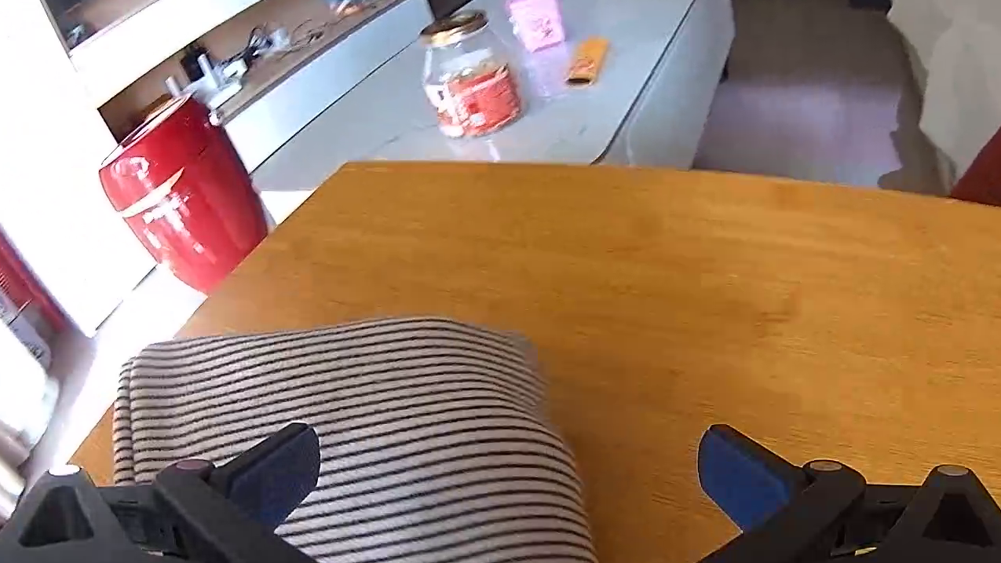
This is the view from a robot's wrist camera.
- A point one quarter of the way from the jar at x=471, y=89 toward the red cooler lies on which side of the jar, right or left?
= left
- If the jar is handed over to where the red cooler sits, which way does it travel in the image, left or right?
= left
